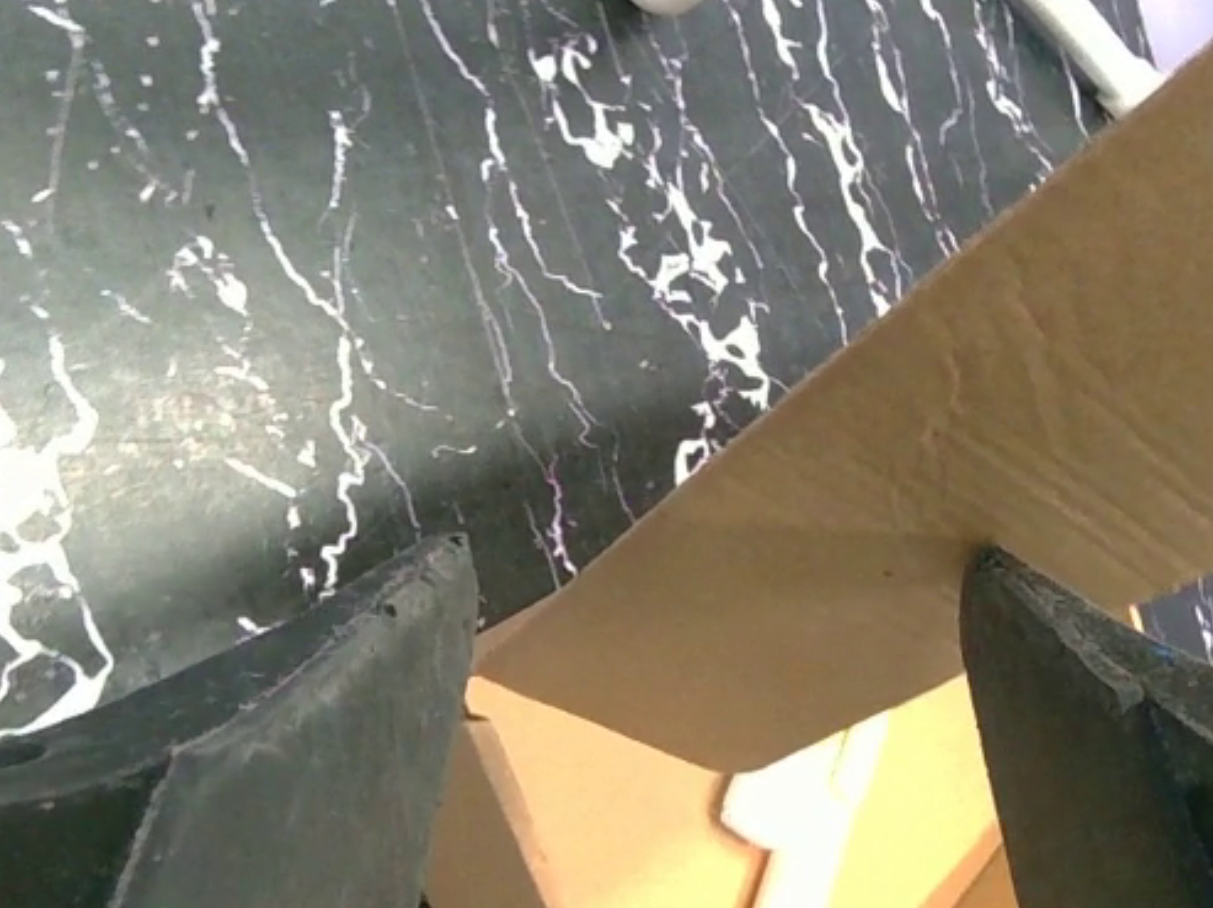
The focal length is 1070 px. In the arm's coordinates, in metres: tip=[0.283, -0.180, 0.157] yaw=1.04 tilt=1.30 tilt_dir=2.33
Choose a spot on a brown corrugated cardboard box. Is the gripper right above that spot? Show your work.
Brown corrugated cardboard box: pixel (1167, 387)
Spot straight below the gripper: (288, 643)
Offset right in the image ≈ 0.012 m
Offset up in the image ≈ 0.014 m
Image right, in the arm's axes = (cos(yaw), sin(yaw)) = (cos(1.04), sin(1.04)) = (0.506, 0.862)
Image up, in the arm's axes = (-sin(yaw), cos(yaw)) = (-0.862, 0.506)
Move = offset right * image right + offset up * image up = 0.012 * (0.506, 0.862) + 0.014 * (-0.862, 0.506) = (-0.006, 0.017) m
Goal = tip + move = (0.283, -0.180) + (-0.006, 0.017) = (0.277, -0.163) m
Distance to move = sqrt((-0.006)^2 + 0.017^2) = 0.018 m
Lined up (within 0.02 m)? 0.018 < 0.02, so yes
